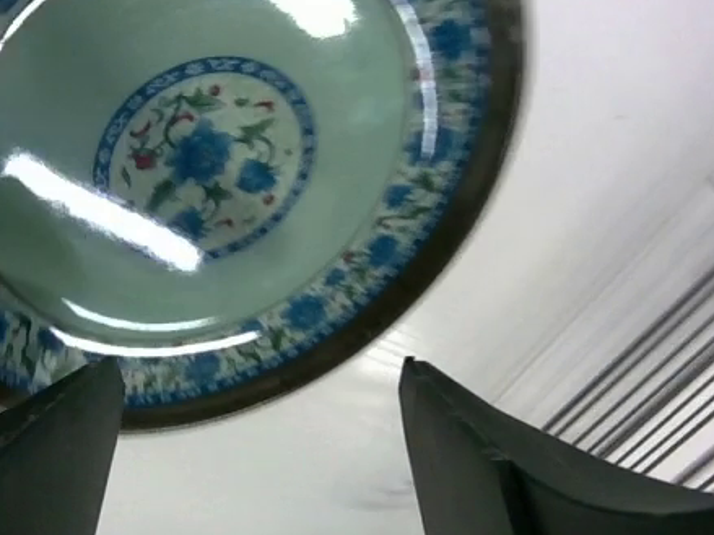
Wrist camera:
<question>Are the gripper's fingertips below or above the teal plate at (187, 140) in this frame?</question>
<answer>below</answer>
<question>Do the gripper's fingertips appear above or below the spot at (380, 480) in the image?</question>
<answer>above</answer>
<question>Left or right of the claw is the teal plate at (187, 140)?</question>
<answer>left</answer>
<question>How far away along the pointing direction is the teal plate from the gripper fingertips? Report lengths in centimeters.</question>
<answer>3.4</answer>
